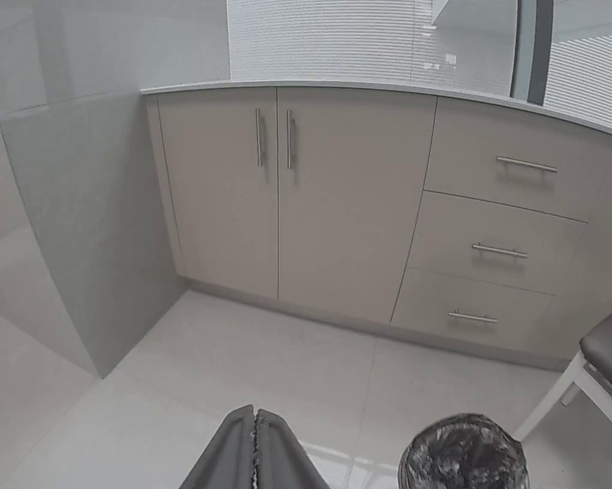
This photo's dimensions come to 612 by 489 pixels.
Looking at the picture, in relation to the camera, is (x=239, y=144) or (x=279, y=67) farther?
(x=279, y=67)

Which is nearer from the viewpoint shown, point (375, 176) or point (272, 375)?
point (375, 176)

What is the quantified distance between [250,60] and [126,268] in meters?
0.989

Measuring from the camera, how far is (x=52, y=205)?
0.558m

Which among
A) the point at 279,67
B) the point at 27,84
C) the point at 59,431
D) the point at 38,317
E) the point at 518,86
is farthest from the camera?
the point at 279,67

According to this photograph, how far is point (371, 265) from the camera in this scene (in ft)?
2.917

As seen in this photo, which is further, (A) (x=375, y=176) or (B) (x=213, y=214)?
(B) (x=213, y=214)

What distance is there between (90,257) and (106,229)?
0.092 meters

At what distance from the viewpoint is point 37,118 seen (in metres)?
0.475

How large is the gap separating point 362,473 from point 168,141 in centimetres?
105.5

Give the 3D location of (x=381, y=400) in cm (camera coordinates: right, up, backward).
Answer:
(23.3, -45.1, -85.4)

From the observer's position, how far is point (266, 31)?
44.28 inches

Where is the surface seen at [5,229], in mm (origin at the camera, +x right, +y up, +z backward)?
(-741, 43, -553)

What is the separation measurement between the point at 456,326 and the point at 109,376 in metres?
1.094

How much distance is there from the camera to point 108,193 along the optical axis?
0.726 m

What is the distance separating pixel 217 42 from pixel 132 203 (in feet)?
2.518

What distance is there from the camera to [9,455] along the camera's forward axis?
496 mm

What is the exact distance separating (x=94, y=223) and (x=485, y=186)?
0.978 m

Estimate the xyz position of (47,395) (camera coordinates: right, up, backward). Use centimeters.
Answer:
(-78.0, -47.8, -69.2)

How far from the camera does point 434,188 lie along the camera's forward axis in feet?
2.419

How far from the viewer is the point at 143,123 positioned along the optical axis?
0.805 metres

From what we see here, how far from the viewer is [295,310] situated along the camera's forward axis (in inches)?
44.72

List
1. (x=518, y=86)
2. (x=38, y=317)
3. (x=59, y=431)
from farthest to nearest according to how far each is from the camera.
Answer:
(x=518, y=86), (x=38, y=317), (x=59, y=431)
